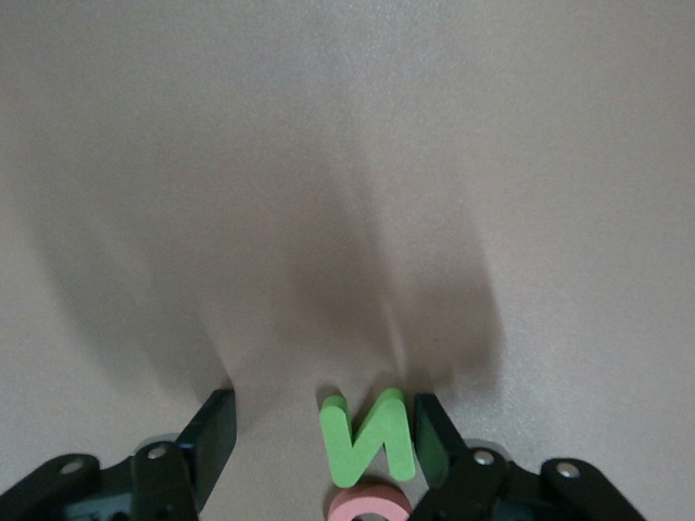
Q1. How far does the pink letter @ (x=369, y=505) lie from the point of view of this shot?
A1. 149 mm

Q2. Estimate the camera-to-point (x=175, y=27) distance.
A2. 127 mm

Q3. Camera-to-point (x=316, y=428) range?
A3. 150 mm

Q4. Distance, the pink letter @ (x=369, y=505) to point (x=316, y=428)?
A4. 33 mm

